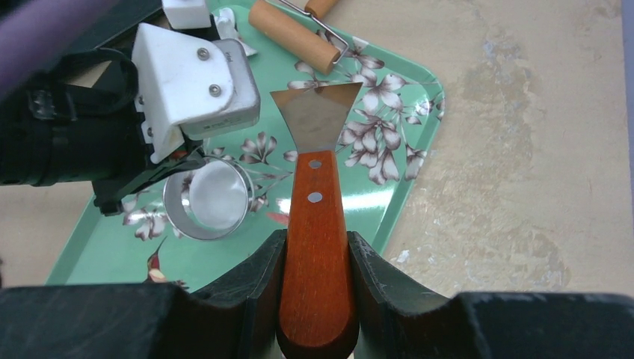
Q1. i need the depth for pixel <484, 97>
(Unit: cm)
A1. 36.6 cm

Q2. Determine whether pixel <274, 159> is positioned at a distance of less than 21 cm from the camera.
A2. no

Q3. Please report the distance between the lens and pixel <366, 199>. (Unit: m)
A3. 0.353 m

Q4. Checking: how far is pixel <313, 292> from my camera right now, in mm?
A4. 106 mm

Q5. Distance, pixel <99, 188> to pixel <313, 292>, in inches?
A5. 7.4 in

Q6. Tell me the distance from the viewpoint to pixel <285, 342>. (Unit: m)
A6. 0.093 m

